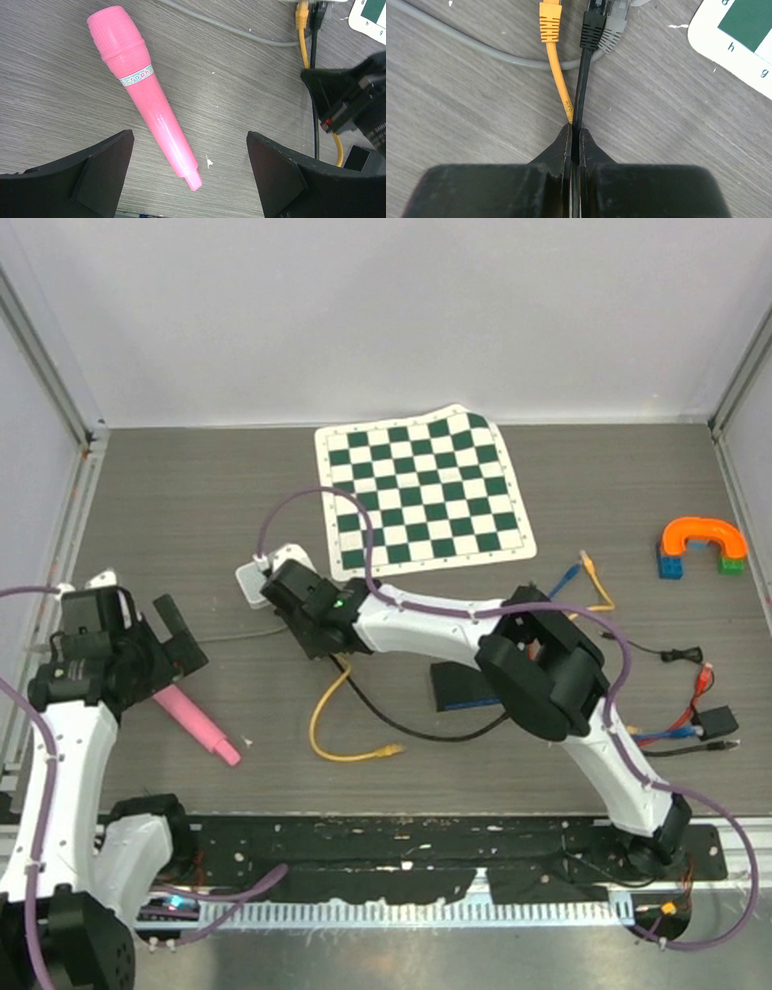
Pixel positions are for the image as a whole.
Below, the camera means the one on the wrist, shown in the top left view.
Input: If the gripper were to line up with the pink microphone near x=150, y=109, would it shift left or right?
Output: To center on the pink microphone near x=150, y=109, the arm must translate left.
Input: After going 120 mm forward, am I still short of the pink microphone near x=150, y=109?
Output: no
